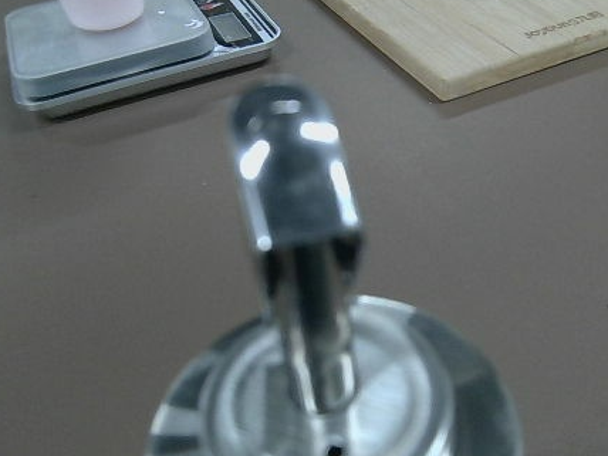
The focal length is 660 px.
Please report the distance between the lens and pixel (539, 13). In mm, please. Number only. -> 512
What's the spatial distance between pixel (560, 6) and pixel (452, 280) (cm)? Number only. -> 30.3
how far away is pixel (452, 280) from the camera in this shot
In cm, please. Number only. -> 33.0
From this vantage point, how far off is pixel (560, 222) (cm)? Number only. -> 35.3
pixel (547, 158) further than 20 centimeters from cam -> Yes
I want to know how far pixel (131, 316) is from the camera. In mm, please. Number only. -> 340
